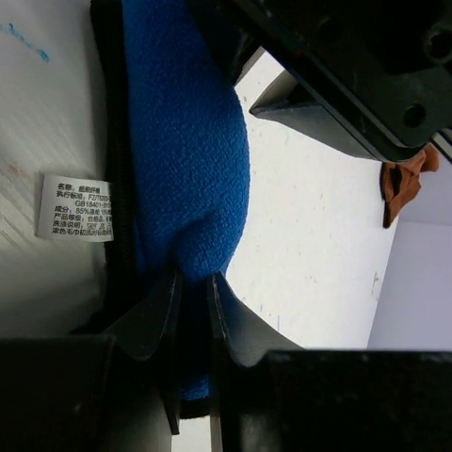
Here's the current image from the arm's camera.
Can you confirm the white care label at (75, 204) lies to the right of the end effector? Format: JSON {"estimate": false}
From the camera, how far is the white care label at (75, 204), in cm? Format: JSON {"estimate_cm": 12.6}
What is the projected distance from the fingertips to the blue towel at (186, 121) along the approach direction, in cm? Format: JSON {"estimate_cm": 2.9}
